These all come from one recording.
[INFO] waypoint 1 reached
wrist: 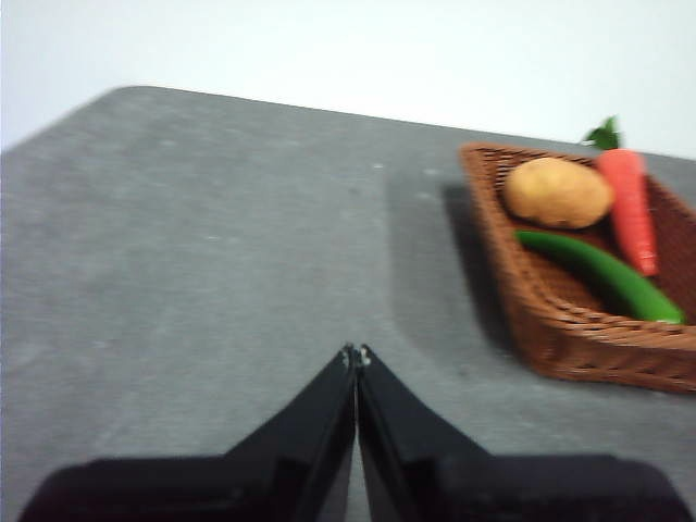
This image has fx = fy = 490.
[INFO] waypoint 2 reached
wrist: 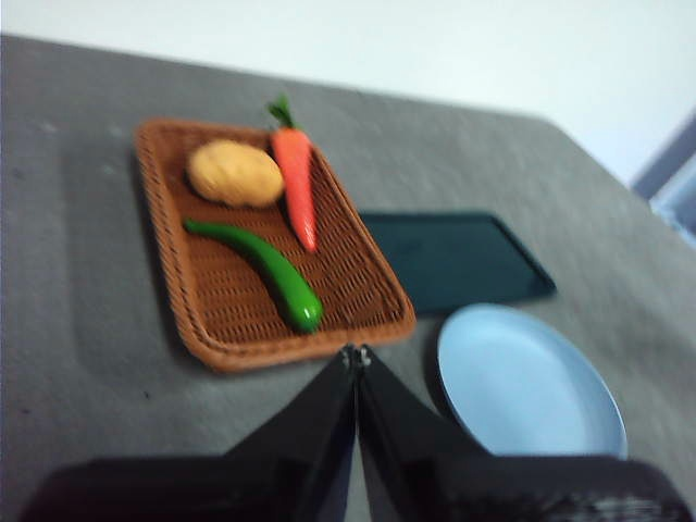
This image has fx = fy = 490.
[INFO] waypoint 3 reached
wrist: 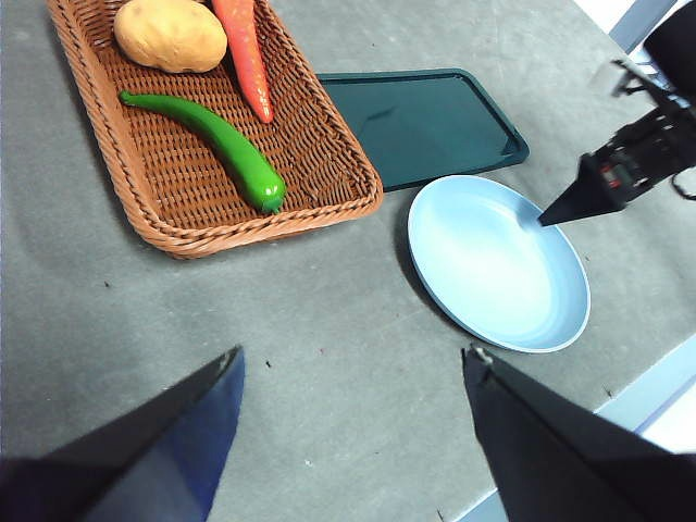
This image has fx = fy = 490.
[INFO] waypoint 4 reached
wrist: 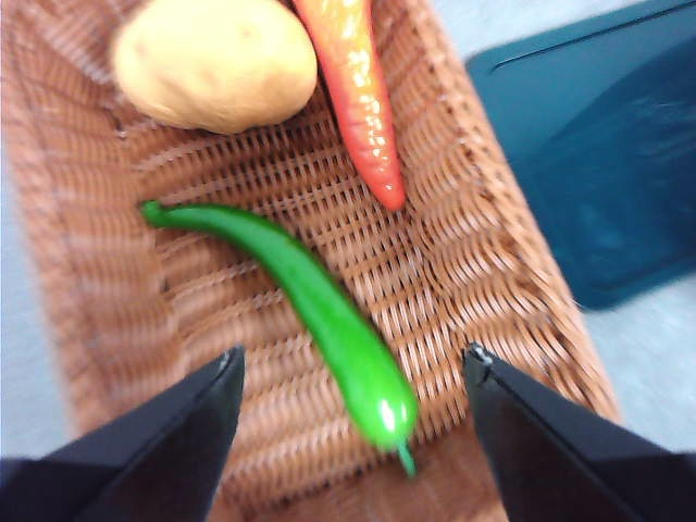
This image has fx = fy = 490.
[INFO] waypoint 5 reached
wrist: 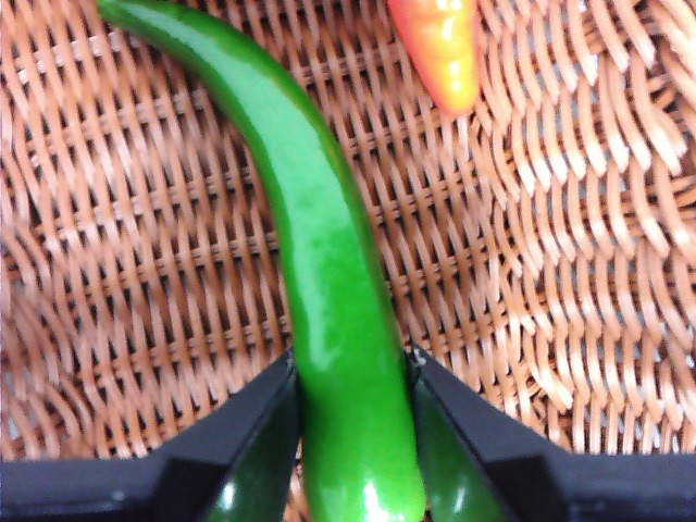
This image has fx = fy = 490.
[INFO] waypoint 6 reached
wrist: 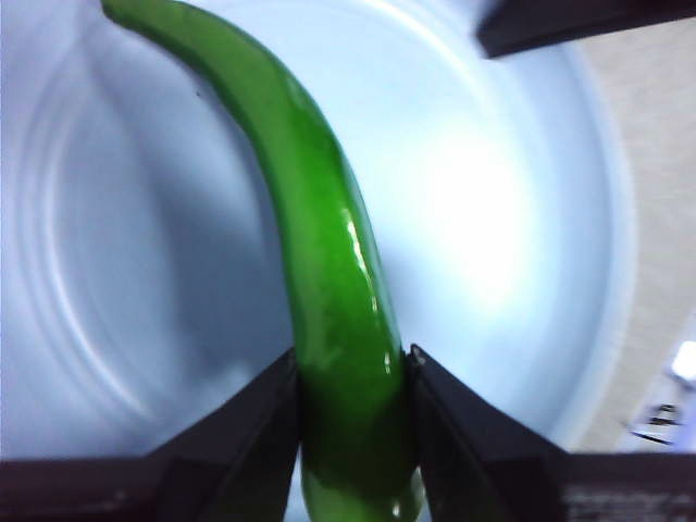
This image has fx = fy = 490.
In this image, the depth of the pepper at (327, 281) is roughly 13 centimeters.
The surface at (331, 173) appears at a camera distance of 14 centimeters.
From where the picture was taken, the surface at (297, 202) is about 13 centimeters away.
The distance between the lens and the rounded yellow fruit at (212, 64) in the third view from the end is 22 centimeters.
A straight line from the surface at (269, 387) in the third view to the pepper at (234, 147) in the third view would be 19 centimeters long.
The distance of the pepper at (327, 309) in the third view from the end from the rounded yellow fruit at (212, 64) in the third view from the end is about 12 centimeters.
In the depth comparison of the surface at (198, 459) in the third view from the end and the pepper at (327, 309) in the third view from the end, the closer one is the surface at (198, 459) in the third view from the end.
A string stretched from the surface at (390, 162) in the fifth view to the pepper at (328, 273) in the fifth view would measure 5 centimeters.
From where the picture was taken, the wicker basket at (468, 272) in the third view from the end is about 24 centimeters away.
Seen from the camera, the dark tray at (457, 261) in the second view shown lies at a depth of 61 centimeters.
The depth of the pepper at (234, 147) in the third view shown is 40 centimeters.
